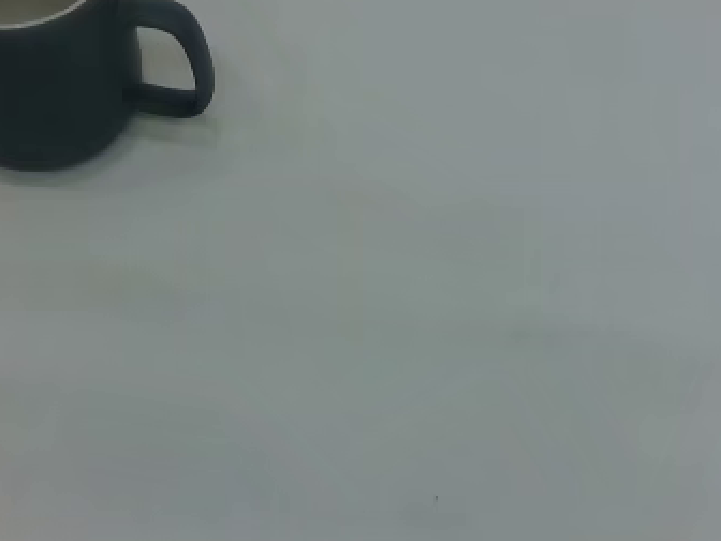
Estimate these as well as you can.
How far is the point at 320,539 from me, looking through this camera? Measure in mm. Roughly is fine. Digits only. 492
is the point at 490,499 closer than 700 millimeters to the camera Yes.
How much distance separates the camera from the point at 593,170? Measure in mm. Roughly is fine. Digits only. 598
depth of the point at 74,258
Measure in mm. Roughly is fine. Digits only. 556
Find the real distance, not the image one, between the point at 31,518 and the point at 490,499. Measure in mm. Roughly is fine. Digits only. 176
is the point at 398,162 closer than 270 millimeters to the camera No.
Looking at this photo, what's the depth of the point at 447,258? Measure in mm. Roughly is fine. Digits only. 567
